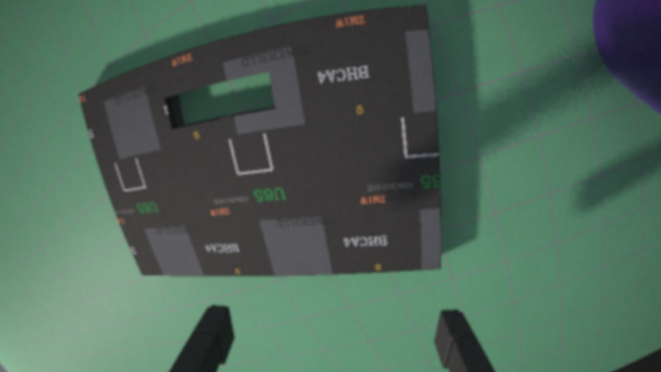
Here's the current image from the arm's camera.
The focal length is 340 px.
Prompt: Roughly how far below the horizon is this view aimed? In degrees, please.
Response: 66

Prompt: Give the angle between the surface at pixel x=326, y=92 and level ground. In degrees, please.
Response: 0

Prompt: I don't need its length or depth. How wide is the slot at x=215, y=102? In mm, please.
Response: 14

